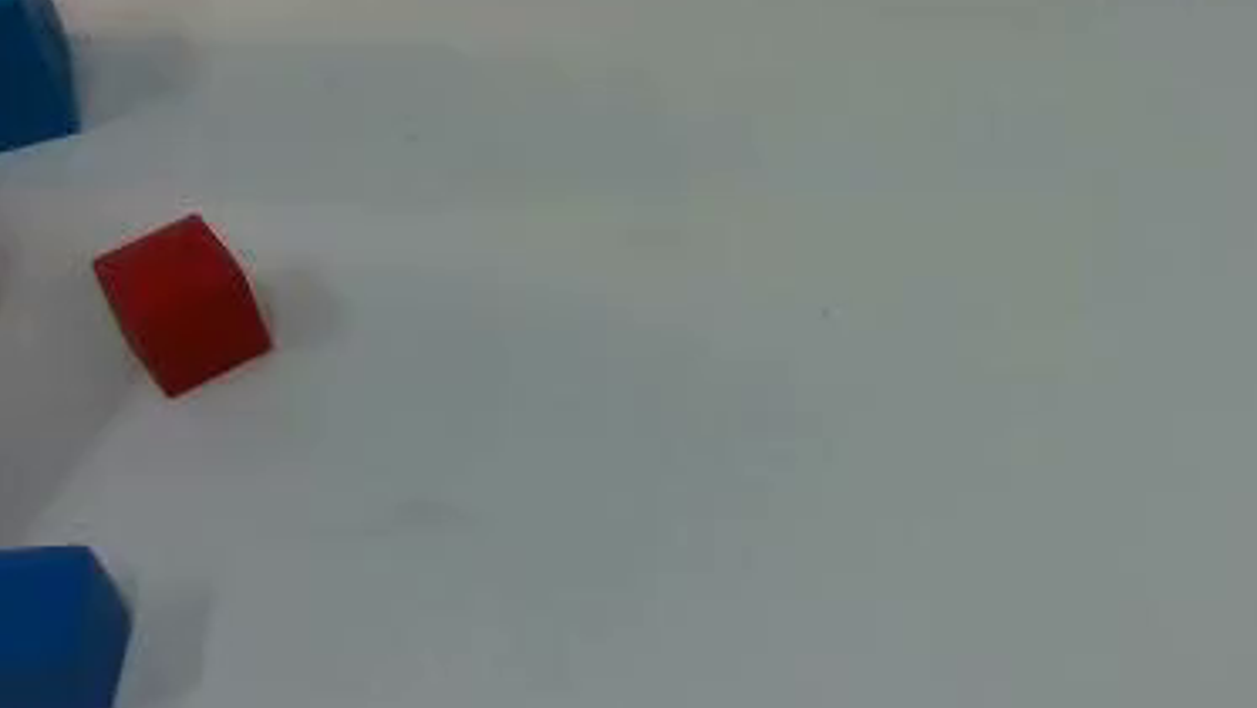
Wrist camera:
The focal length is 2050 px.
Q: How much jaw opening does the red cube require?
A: 3.1 cm.
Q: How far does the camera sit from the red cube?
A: 51.0 cm.
